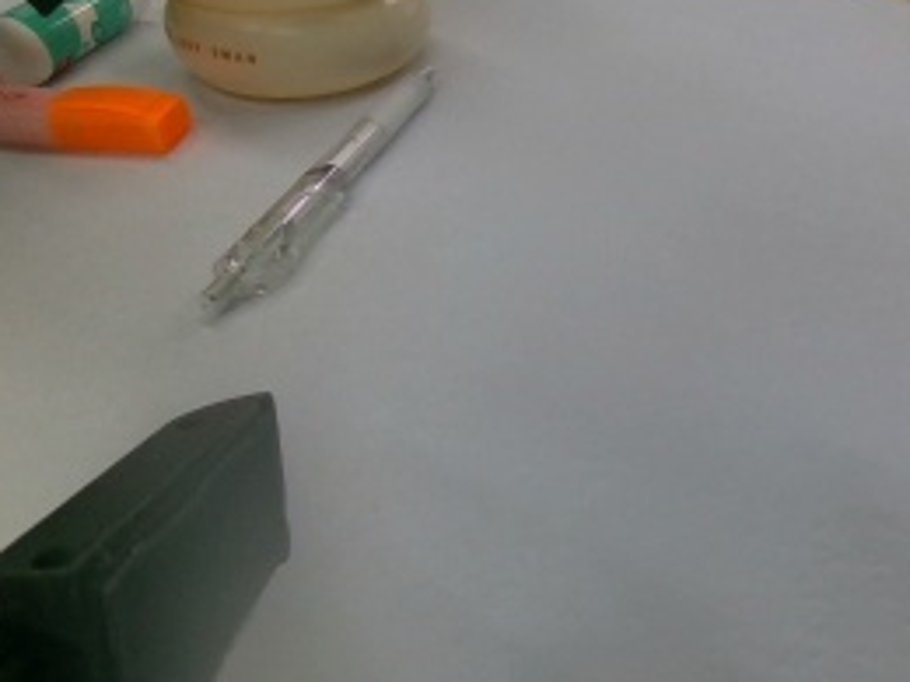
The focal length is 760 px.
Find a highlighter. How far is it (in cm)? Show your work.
Position in the image: (89, 120)
Edges: (11, 146), (13, 90)
Span in the image = sqrt((13 - 11)^2 + (146 - 90)^2) = 56 px
Physical span: about 2.0 cm
Distance = focal length * physical span / span in the image = 760 * 2.0 / 56 = 27.1 cm
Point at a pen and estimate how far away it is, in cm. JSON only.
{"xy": [253, 267], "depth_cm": 20.2}
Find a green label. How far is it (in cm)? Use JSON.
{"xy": [89, 19], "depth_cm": 31.3}
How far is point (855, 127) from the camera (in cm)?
26.9
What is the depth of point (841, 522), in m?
0.151
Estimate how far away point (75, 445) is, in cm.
16.6
